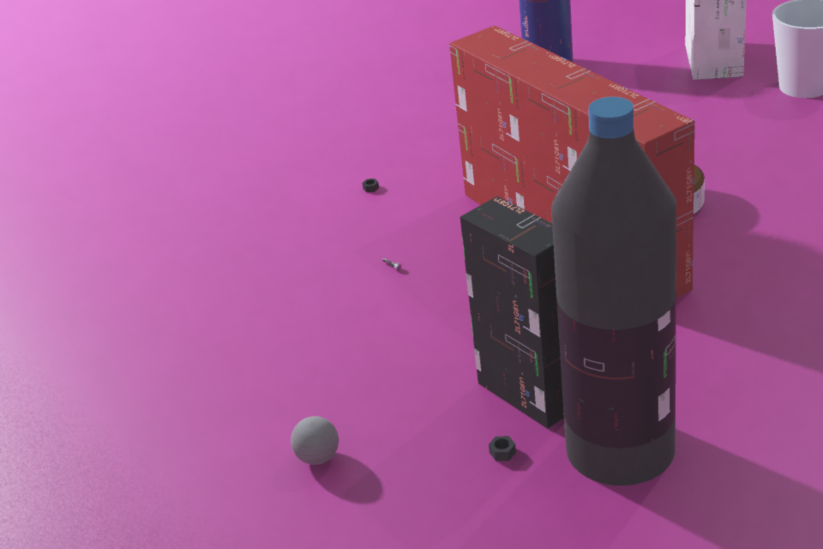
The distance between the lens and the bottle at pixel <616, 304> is 0.90m.
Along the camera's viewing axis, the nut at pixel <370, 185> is 1.41m out.
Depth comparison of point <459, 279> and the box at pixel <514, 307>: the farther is point <459, 279>.
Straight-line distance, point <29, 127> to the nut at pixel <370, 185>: 0.52m.
